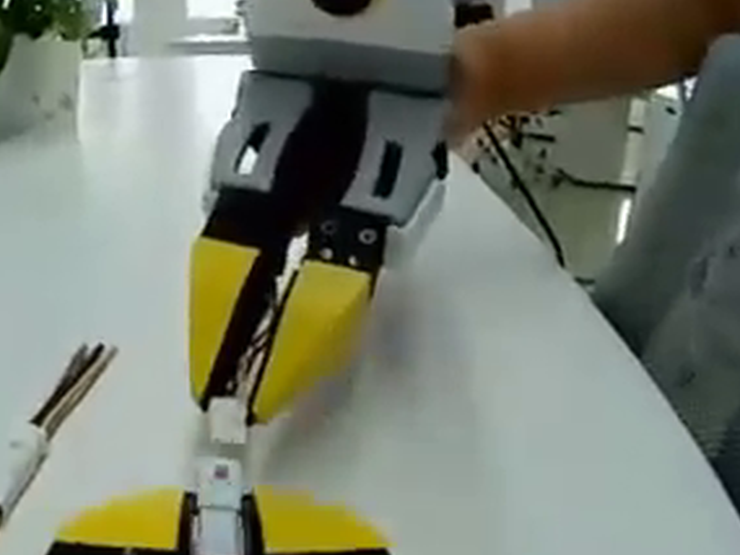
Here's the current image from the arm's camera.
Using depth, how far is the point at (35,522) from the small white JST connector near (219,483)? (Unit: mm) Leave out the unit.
63
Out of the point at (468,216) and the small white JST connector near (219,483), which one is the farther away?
point at (468,216)
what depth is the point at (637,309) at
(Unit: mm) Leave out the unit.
282
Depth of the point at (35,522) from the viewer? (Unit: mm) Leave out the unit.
127
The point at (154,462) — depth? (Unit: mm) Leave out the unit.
161
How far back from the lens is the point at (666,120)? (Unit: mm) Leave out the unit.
2608
